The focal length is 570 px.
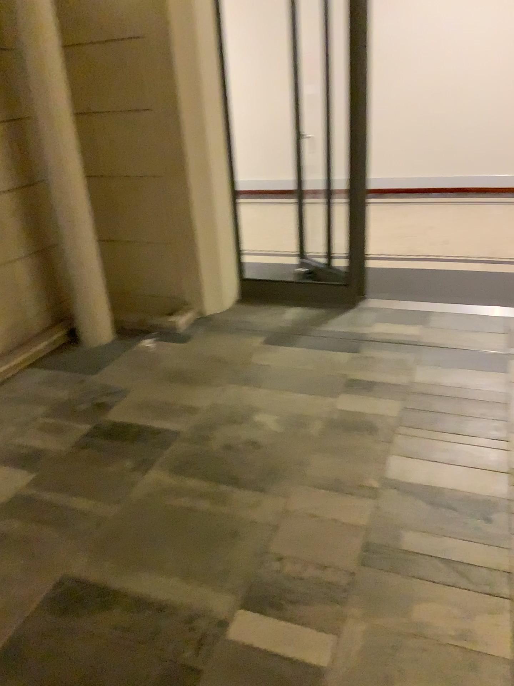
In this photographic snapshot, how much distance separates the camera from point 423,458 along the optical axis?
2.28m

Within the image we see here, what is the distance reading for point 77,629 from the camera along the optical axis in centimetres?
165

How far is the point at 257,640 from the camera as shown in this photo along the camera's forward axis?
62.3 inches

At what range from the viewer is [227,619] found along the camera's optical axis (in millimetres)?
1658

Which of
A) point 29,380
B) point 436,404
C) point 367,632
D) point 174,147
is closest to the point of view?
point 367,632

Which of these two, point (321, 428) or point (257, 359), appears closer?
point (321, 428)

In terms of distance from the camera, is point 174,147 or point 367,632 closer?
point 367,632

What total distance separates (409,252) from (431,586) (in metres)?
3.57

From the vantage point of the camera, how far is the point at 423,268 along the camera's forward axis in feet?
14.7

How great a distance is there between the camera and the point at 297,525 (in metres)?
1.99

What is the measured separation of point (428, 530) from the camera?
1913mm

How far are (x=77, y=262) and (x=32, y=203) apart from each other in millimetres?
676

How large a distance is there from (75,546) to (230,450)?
28.9 inches

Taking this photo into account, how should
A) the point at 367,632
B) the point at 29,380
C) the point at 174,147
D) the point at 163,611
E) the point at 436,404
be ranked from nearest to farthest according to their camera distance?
the point at 367,632
the point at 163,611
the point at 436,404
the point at 29,380
the point at 174,147

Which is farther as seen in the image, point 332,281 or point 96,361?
point 332,281

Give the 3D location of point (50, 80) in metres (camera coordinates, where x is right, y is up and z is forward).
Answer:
(-1.07, 1.33, 2.97)

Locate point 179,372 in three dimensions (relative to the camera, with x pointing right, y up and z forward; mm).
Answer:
(-420, -203, 3133)

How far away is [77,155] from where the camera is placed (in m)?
3.68

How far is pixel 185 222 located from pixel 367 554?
245cm

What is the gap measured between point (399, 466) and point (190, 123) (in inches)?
92.4

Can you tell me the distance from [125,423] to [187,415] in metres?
0.29

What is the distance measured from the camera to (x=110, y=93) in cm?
350

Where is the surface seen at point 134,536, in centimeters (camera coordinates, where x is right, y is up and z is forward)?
(-43, -70, 199)
